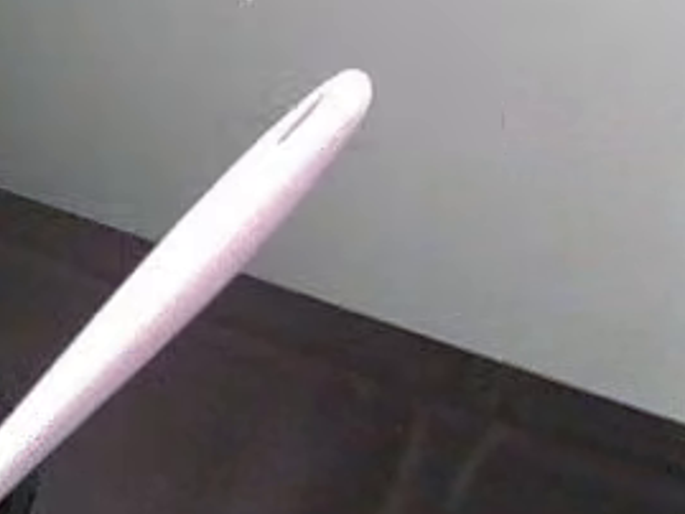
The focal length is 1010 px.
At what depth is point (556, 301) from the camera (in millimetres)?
726

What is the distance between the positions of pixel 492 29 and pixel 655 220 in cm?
16.9

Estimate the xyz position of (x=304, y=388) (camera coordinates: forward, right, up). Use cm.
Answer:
(37.8, -1.4, -4.8)

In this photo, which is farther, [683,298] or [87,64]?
[87,64]

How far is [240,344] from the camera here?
15.57 inches

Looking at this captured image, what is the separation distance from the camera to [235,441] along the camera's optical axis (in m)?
0.35

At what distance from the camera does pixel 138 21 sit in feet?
2.50

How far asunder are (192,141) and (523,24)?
0.28m

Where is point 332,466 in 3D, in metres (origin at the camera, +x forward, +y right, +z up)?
(0.344, -0.003, -0.071)

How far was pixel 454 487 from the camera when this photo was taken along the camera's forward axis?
341mm

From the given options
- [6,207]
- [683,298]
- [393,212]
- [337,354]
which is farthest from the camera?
[393,212]

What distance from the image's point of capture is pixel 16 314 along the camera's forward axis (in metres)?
0.40

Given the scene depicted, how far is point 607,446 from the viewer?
1.208ft

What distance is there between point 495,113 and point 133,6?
0.29 meters

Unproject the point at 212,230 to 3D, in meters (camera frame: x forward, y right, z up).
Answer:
(0.167, -0.021, 0.005)

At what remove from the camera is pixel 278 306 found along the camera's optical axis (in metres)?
0.42

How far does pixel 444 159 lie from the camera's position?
28.05 inches

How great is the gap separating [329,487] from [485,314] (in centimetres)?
43.1

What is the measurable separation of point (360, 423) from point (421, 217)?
388mm

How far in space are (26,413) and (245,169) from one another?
61 millimetres

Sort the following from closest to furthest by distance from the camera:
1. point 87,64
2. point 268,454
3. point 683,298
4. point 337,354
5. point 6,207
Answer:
1. point 268,454
2. point 337,354
3. point 6,207
4. point 683,298
5. point 87,64

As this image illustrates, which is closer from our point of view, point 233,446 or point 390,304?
point 233,446

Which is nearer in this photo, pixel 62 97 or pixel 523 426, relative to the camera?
pixel 523 426
